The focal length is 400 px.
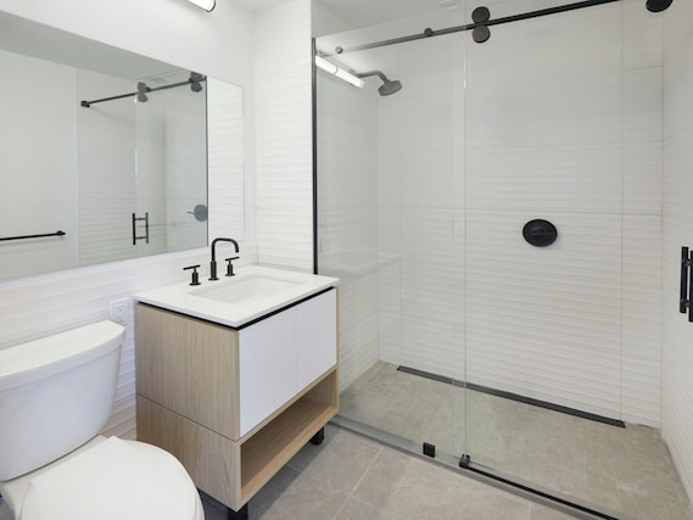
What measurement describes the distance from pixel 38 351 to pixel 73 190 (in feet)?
2.11

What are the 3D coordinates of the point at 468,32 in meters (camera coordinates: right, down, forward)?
(0.63, -1.18, 2.12)

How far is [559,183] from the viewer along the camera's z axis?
2.34 meters

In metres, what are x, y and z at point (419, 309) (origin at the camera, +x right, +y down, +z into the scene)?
(0.45, 0.31, 2.50)

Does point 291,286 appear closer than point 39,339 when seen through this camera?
No

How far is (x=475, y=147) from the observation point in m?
2.43

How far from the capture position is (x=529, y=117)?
2.36 m

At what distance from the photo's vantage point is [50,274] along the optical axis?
1.48 metres

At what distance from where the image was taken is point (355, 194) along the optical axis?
2443 mm

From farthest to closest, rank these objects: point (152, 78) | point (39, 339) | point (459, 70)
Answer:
1. point (459, 70)
2. point (152, 78)
3. point (39, 339)

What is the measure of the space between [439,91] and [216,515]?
7.58 feet

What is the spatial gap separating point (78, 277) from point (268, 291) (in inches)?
33.8

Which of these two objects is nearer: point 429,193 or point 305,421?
point 305,421

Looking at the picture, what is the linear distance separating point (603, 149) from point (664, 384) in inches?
50.2

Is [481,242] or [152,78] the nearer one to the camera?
[152,78]

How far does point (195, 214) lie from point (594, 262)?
2.22m

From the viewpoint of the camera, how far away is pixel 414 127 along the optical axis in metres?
2.34

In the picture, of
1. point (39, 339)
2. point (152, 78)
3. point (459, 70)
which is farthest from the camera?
point (459, 70)

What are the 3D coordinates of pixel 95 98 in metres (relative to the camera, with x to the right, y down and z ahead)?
(-1.03, -0.66, 1.61)

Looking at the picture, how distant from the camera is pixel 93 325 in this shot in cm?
152

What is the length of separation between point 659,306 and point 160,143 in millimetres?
2683

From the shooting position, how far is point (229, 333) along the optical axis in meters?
1.41

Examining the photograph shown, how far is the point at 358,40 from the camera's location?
2266mm
